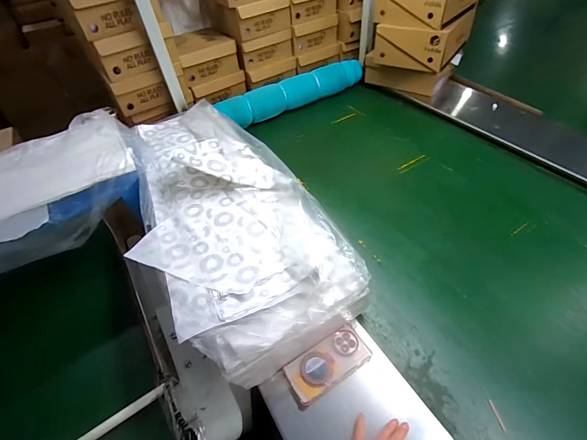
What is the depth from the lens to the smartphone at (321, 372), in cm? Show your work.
Opposite edges: (290, 391), (362, 340)
Real size parallel to the image plane ≈ 16.9 cm
Size in pixels = √((362 - 290)² + (391 - 340)²) = 88 px
Focal length ≈ 310 px
Depth = focal length · real size / size in pixels = 310 · 16.9 / 88 = 59.5 cm
